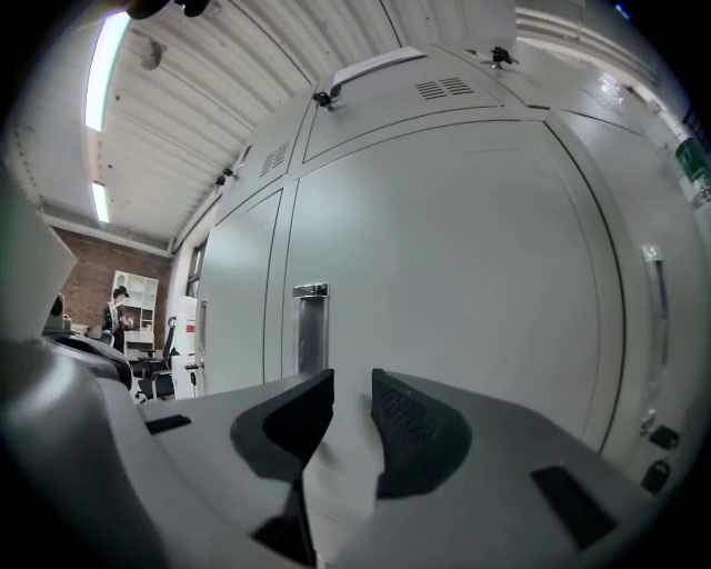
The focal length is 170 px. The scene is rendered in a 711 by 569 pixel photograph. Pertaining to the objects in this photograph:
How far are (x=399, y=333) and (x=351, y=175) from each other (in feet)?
0.499

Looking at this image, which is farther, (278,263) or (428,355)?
(278,263)

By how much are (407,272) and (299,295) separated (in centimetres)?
9.7

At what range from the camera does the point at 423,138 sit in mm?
121

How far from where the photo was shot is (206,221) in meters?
1.887

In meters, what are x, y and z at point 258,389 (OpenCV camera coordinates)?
(-0.043, 0.046, 0.061)

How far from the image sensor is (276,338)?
15.6cm

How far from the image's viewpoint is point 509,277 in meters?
0.081

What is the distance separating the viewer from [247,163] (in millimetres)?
310

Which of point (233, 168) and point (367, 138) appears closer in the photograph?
point (367, 138)

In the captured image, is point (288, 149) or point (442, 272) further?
point (288, 149)

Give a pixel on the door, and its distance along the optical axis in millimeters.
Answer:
(467, 279), 93 millimeters

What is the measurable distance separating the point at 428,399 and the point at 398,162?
17.3cm

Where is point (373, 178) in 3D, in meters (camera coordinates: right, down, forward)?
(0.016, -0.097, 0.137)

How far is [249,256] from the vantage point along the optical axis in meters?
0.206

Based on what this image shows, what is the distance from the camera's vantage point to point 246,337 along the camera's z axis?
0.181 m

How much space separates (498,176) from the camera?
0.292ft

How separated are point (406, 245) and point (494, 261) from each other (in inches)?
2.34
